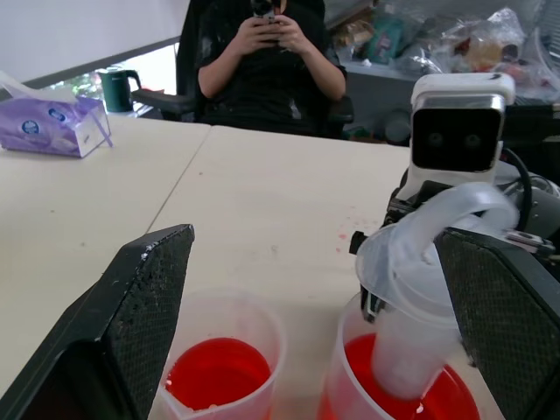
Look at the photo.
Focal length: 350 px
the green mug at (117,87) camera range (cm)	138.8
deeper object, the small plain cup at (224,367) vs point (519,47)	point (519,47)
nearer of point (509,129) and the seated person at (271,60)	point (509,129)
which farther point (335,62) vs point (423,381)	point (335,62)
